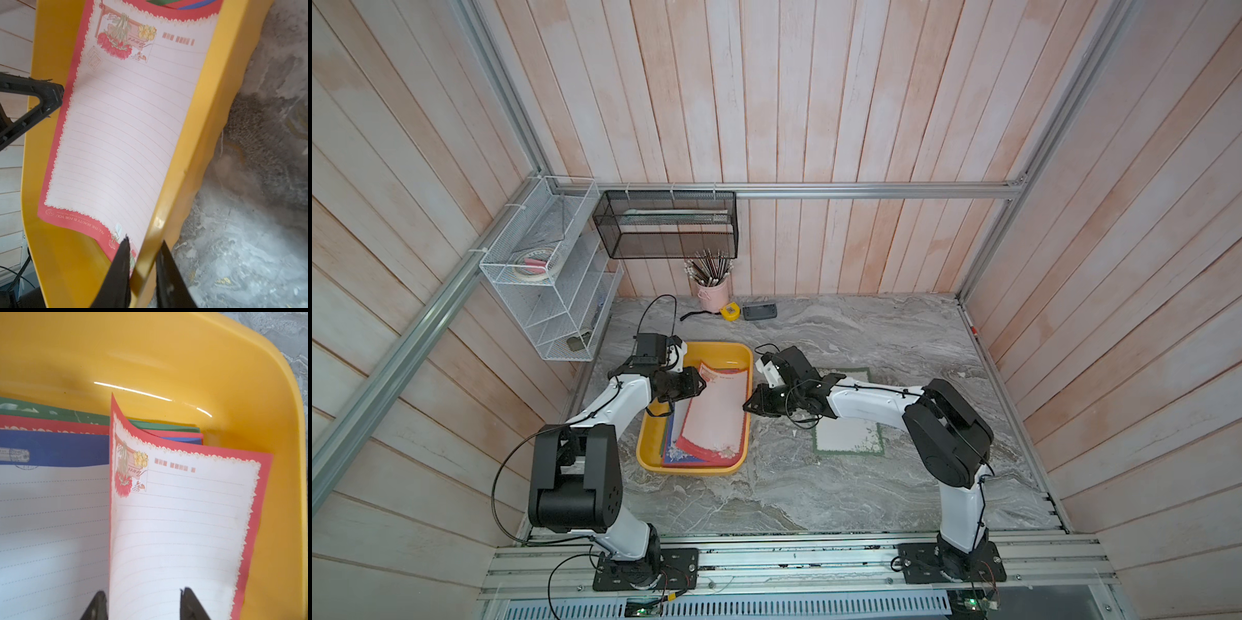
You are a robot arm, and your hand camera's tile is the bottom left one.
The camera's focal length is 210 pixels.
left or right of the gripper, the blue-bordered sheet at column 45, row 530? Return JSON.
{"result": "left"}
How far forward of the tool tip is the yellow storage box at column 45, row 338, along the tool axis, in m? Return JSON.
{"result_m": 0.078}
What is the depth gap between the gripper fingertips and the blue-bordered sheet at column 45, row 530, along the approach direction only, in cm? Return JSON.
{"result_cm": 4.3}
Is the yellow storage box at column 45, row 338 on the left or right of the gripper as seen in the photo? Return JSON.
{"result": "left"}
